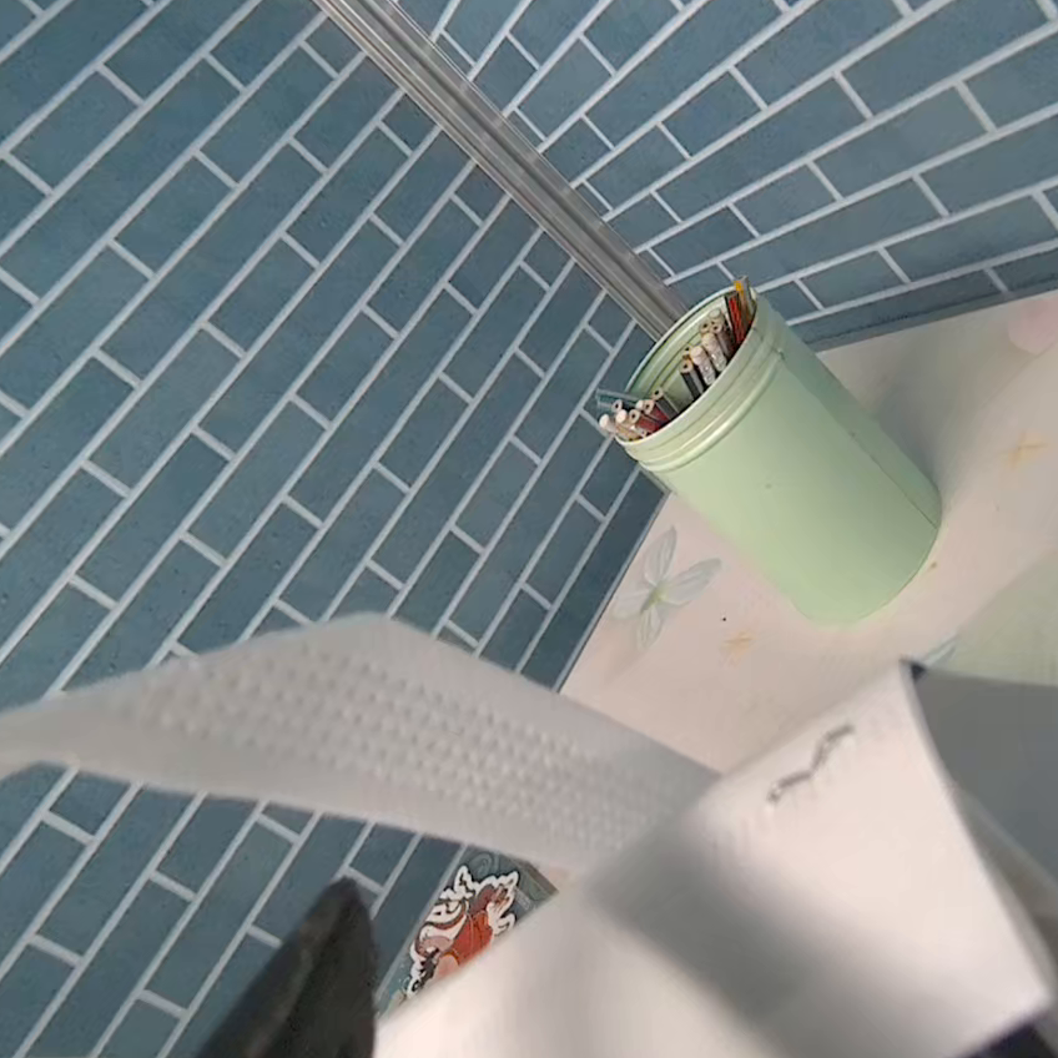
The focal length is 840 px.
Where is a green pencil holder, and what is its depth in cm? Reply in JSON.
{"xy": [774, 454], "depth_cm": 43.1}
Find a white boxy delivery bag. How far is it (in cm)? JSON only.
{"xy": [941, 876], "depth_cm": 7.7}
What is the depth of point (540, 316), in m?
0.799
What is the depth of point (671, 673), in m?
0.580
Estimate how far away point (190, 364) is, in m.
0.648
